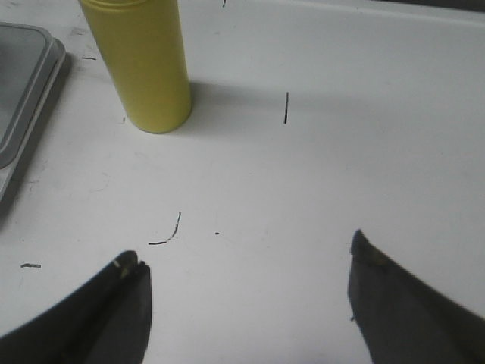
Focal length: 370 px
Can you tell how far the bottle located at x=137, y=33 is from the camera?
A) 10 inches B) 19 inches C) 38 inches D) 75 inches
A) 10 inches
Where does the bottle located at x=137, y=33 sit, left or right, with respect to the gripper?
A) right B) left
B) left
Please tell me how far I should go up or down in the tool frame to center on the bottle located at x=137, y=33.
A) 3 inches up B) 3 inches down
A) 3 inches up
